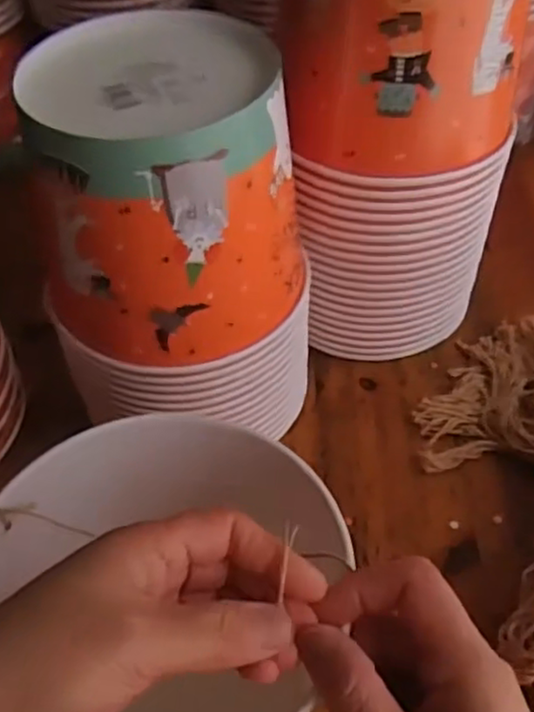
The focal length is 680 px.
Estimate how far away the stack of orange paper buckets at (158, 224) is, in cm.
40.9
